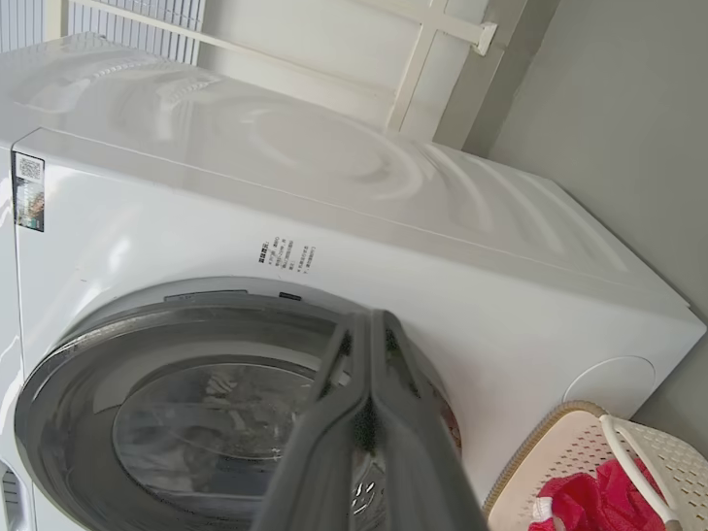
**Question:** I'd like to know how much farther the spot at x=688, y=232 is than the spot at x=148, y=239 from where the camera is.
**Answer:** 0.190 m

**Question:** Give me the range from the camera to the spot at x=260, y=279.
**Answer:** 0.451 m

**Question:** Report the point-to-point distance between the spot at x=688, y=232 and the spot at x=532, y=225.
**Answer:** 0.196 m

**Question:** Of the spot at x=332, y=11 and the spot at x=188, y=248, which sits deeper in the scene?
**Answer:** The spot at x=332, y=11

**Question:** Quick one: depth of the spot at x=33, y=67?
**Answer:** 0.567 m

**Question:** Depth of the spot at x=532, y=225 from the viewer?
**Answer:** 0.656 m

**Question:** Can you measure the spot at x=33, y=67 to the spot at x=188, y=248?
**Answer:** 0.349 m

